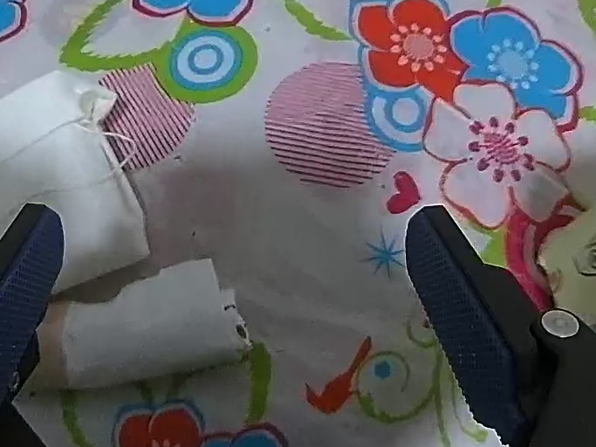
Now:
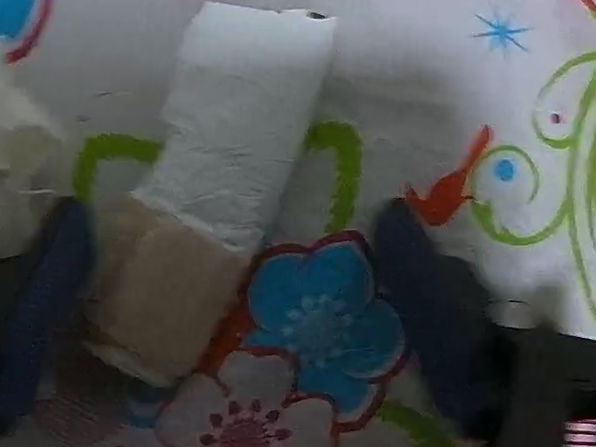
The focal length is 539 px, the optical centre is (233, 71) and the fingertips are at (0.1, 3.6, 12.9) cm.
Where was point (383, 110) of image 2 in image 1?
[287, 328]
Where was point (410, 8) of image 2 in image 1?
[310, 240]
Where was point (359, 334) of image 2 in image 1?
out of view
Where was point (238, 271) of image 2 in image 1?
out of view
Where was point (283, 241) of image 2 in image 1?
[215, 430]
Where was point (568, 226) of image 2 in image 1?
[434, 404]
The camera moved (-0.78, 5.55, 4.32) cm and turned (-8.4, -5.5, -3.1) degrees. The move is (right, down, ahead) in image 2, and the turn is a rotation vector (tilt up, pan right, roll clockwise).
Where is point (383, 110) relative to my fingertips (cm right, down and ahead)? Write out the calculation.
Same point in image 1: (287, 328)
Lens distortion: too large to triangulate
Estimated depth ≈ 13.8 cm
Right of the camera ≈ 4.0 cm
Down from the camera ≈ 1.0 cm
Offset = (right, down, depth) - fingertips = (4.0, 1.0, 13.8) - (0.1, 3.6, 12.9) = (3.9, -2.6, 0.9) cm
If I closed now, would that point be between the fingertips? no
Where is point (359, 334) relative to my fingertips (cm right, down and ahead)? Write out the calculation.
Same point in image 1: out of view, so can't triangulate
Estimated depth ≈ 10.9 cm
Right of the camera ≈ 2.8 cm
Down from the camera ≈ 5.9 cm
Offset = (right, down, depth) - fingertips = (2.8, 5.9, 10.9) - (0.1, 3.6, 12.9) = (2.7, 2.3, -2.0) cm
If I closed now, would that point be between the fingertips? maybe
